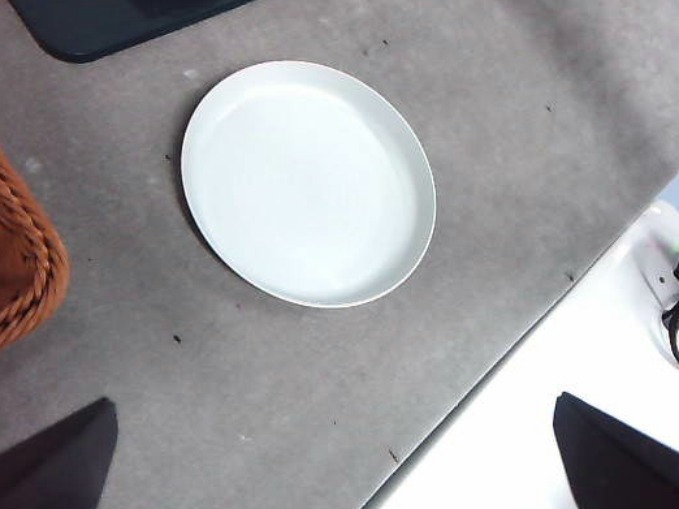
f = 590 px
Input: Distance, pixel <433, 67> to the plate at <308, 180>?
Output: 0.174 m
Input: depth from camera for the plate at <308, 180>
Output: 0.429 m
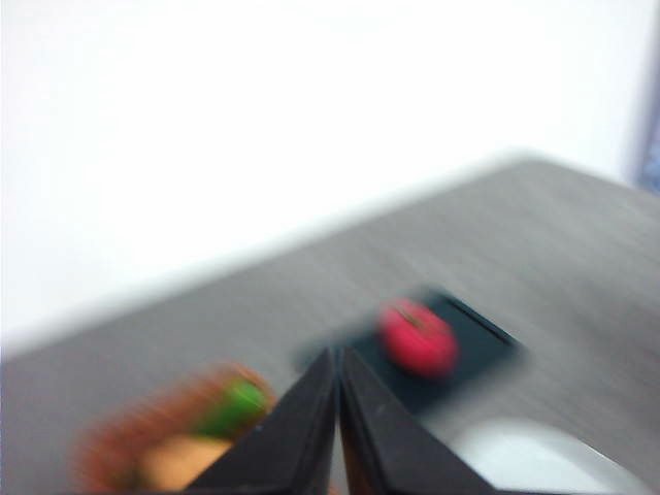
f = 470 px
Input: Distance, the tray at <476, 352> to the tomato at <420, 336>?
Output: 0.102 m
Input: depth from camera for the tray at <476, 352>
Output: 0.634 m
